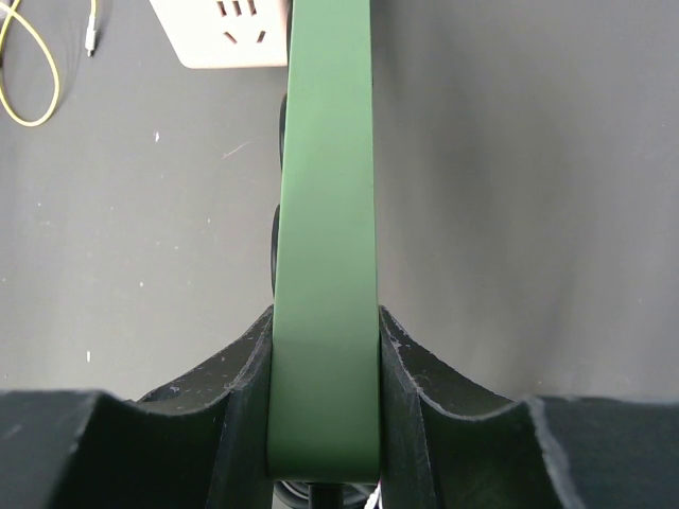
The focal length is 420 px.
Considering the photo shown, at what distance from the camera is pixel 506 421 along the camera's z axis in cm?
4.0

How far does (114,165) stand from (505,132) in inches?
10.99

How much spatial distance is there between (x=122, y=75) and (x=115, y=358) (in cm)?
21.6

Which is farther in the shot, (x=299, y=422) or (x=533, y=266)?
(x=533, y=266)

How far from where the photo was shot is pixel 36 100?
36.1cm

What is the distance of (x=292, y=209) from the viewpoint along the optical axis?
120mm

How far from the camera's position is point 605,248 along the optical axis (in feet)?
0.57

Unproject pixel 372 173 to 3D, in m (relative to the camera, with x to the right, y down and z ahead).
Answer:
(0.010, -0.025, 0.124)

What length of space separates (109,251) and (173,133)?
108 mm

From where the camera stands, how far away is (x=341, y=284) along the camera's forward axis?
0.11 m

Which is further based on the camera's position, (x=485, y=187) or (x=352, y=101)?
(x=485, y=187)

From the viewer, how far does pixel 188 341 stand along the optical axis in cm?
28.4

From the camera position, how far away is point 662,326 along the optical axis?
166mm

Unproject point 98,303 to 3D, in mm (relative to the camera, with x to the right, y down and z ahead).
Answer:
(-192, 36, 328)

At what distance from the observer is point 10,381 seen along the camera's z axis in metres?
0.39

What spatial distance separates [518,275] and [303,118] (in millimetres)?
122

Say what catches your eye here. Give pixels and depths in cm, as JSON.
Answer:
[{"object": "green socket strip", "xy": [325, 212], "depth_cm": 12.0}]
